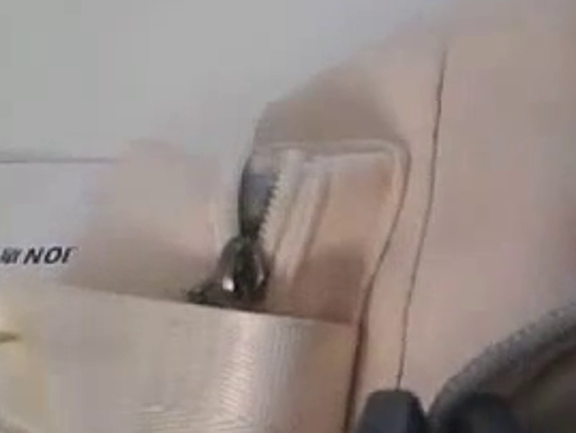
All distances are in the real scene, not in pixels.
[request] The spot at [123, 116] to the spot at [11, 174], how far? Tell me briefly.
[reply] They're about 45 mm apart.
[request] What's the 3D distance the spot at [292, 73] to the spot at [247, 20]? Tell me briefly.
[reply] I'd say 33 mm.
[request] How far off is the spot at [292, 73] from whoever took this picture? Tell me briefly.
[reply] Around 420 mm.
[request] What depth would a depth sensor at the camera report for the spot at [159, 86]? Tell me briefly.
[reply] Roughly 422 mm.
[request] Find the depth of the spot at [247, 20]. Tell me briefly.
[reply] Roughly 434 mm.
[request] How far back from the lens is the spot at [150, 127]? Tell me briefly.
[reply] The camera is 413 mm from the spot at [150, 127].
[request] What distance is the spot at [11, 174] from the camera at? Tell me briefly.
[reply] 408 mm or so.
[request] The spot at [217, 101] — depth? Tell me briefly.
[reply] I'd say 416 mm.
